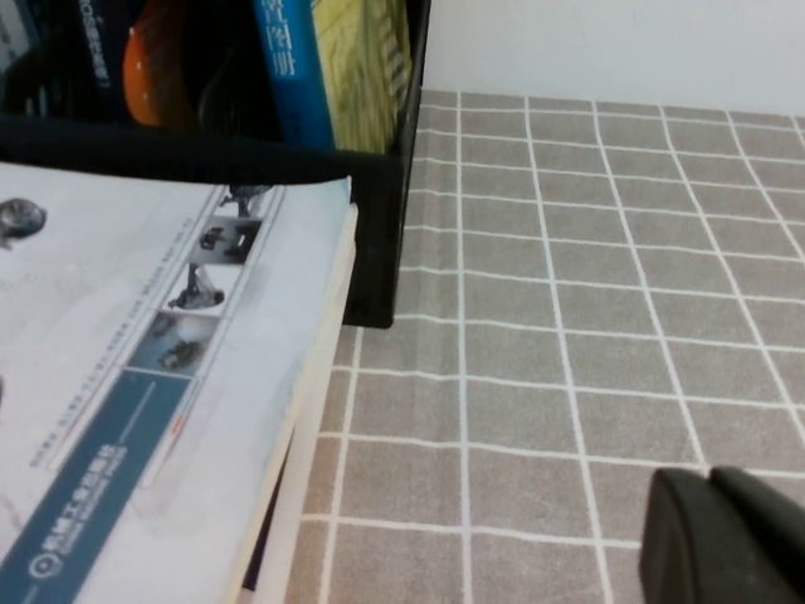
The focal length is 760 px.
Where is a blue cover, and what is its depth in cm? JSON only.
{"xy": [286, 28], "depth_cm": 33.8}
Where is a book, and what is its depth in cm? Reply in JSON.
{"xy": [164, 302], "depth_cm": 25.8}
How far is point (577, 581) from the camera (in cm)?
27.4
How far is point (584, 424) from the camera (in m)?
0.332
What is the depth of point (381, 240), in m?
0.334
